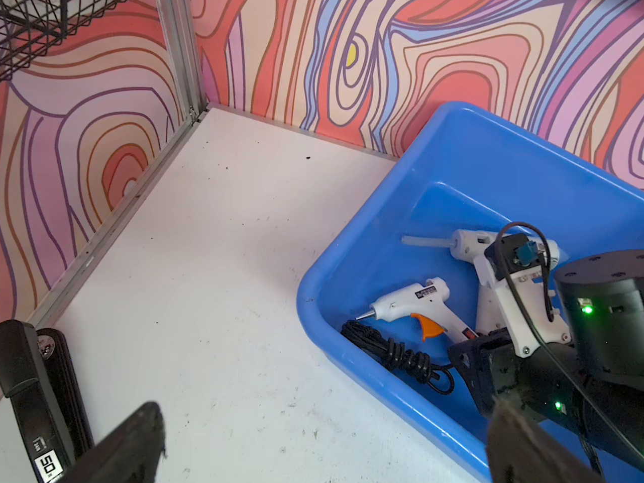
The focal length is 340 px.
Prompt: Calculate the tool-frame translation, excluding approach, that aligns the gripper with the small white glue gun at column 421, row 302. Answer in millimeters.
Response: You'd move 116 millimeters to the right and 167 millimeters down.

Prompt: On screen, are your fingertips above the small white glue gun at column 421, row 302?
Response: No.

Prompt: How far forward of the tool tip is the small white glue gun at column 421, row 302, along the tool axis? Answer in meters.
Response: Around 0.263 meters forward.

